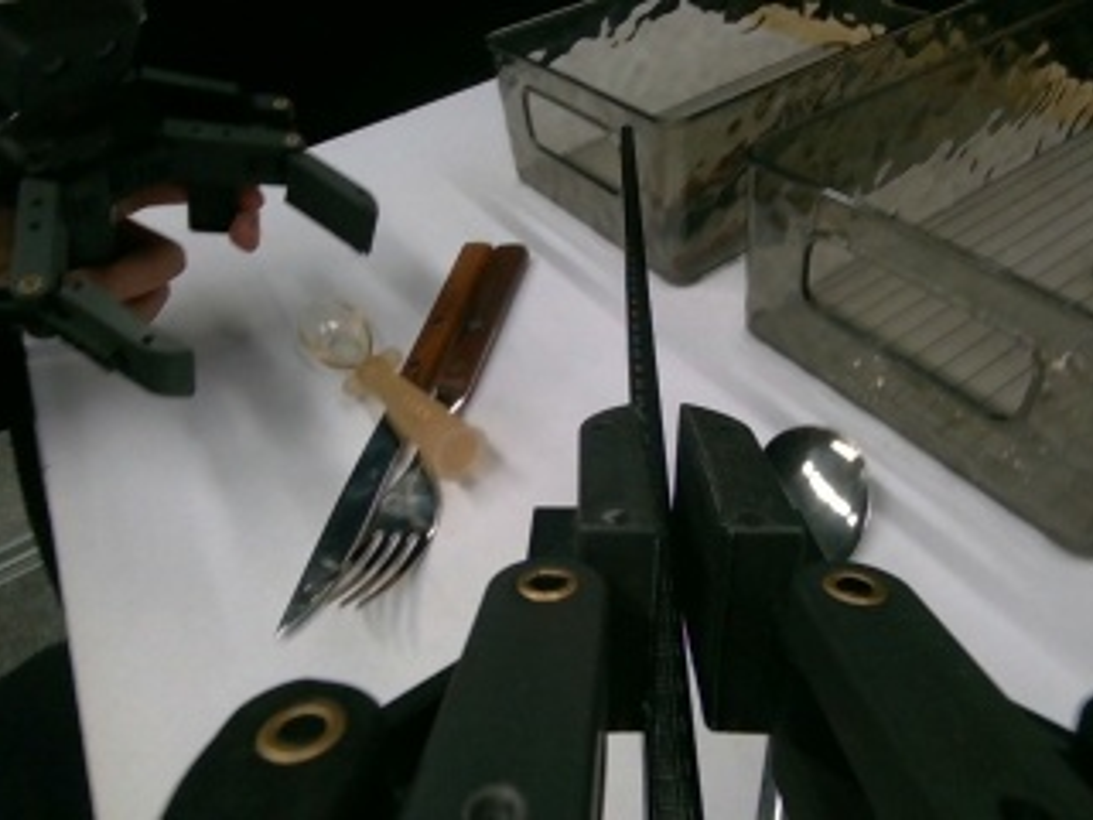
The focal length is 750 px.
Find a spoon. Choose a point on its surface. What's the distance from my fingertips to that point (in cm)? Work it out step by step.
Where the fingertips would meet: at (642, 453), depth ~ 11.2 cm
Spoon: at (818, 462), depth ~ 22.7 cm
Ahead = object depth - fingertip depth = 22.7 - 11.2 = 11.5 cm
Right of the fingertips ~ 6.3 cm
Down from the fingertips ~ 1.0 cm
Total distance = sqrt(ahead**2 + right**2 + down**2) = sqrt(11.5**2 + 6.3**2 + 1.0**2) = 13.2 cm
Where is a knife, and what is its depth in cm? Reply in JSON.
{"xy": [384, 452], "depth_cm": 27.6}
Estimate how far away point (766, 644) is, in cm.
7.5
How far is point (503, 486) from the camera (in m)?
0.263
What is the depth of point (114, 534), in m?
0.271
